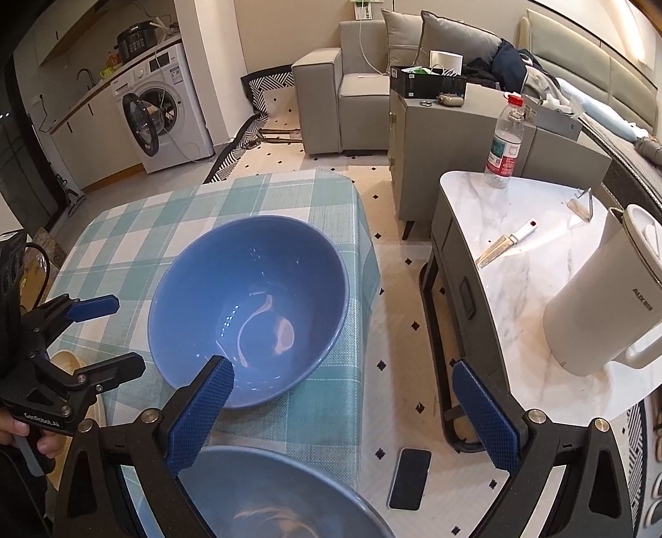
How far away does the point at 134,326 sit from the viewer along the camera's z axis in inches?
10.99

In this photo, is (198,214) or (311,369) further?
(198,214)

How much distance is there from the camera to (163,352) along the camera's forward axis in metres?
0.171

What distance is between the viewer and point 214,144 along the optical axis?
147.8cm

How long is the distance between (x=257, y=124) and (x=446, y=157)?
1.570 metres

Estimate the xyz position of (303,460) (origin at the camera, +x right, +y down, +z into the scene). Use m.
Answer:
(-0.025, 0.158, 0.181)

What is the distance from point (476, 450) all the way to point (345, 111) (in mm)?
1340

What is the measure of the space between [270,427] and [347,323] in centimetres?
12.4

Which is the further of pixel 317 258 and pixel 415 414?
pixel 415 414

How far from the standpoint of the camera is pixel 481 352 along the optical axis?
365 mm

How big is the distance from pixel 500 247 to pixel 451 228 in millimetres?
120

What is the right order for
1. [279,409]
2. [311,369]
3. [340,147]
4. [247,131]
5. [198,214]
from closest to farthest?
1. [311,369]
2. [279,409]
3. [198,214]
4. [340,147]
5. [247,131]

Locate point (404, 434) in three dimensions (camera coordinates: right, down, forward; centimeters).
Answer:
(17.3, 39.3, 53.2)

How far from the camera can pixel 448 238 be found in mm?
522

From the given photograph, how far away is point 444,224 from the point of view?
1.757ft

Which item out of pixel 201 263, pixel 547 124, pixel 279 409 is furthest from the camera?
pixel 547 124

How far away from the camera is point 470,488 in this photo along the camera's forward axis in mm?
412

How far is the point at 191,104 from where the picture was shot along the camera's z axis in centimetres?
120.1

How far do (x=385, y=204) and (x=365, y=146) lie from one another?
15.87 inches

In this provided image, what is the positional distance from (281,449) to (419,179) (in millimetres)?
688

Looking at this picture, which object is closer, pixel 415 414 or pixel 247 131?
pixel 415 414

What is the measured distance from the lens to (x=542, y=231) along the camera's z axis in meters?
0.423

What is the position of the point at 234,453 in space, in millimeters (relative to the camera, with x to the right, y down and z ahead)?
(-55, 101, 116)
